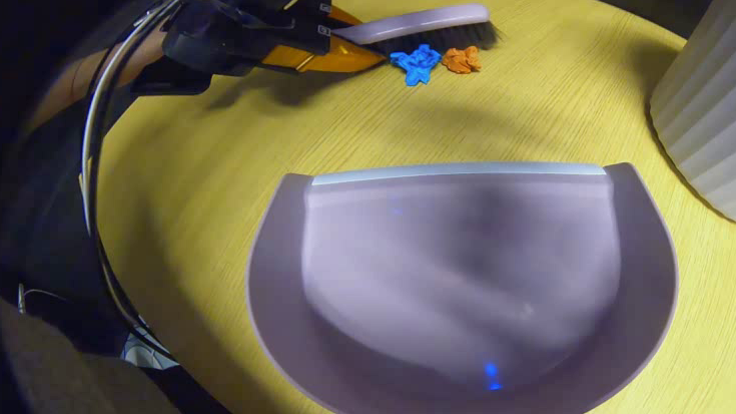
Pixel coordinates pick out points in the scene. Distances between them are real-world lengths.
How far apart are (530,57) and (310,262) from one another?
27.8cm

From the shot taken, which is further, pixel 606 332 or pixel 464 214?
pixel 464 214

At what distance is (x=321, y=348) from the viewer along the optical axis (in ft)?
0.494

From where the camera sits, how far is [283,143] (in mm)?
285

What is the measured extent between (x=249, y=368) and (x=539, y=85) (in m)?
0.354

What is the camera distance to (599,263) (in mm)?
136

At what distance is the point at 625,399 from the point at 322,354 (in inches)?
7.71

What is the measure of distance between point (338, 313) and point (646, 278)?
6.50 inches

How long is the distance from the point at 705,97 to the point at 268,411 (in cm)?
40.3

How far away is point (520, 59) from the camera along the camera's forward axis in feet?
0.831

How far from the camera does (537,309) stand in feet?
0.456

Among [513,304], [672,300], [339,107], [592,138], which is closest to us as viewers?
[672,300]

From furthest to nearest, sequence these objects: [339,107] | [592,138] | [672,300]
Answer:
[339,107], [592,138], [672,300]

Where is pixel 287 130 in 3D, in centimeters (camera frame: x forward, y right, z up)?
(29.0, -7.9, 8.2)

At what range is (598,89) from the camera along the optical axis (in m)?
0.218

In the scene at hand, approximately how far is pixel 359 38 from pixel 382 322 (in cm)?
24.1

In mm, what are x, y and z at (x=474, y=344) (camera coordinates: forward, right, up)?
(141, 51, -78)

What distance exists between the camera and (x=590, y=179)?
5.89 inches

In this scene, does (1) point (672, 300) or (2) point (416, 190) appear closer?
(1) point (672, 300)

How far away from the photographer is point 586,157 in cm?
19.6

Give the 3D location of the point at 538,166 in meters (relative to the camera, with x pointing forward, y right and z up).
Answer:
(0.158, 0.091, 0.029)

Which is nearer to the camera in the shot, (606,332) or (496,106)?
(606,332)

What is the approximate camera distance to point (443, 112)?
24.7 centimetres
